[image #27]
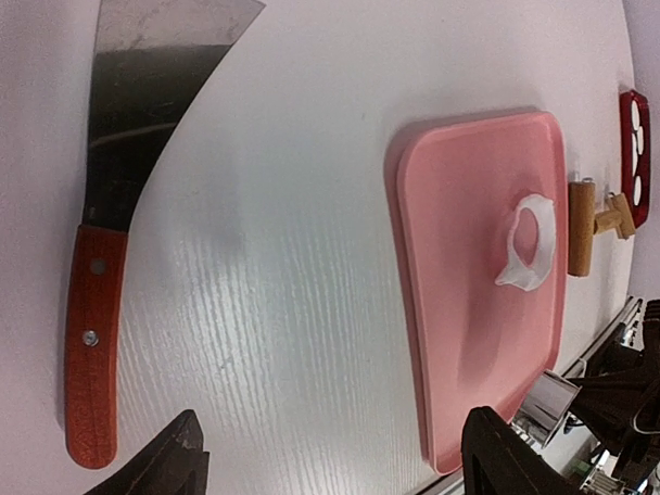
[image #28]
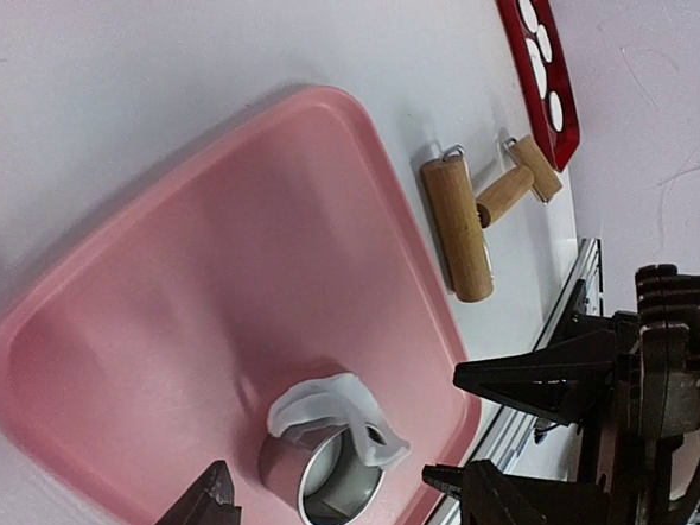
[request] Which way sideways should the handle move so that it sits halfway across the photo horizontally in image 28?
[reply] Left
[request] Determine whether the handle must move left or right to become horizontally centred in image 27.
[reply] Right
